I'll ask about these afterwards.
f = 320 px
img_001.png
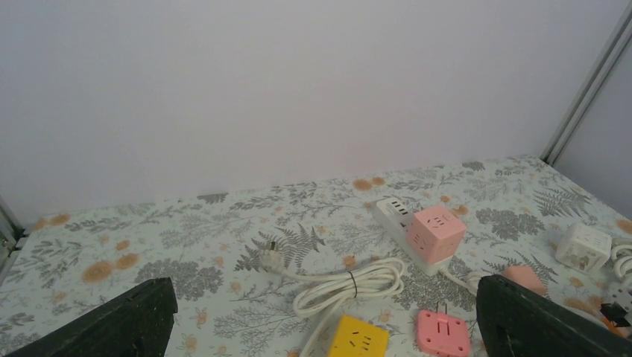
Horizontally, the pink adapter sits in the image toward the right.
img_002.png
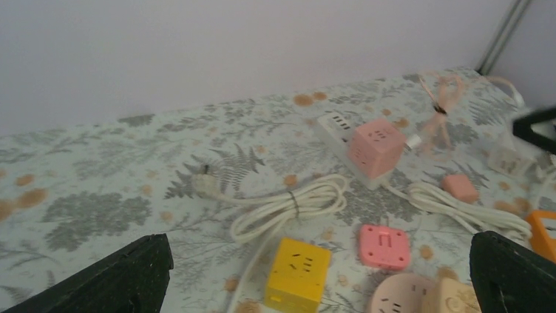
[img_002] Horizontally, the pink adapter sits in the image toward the right.
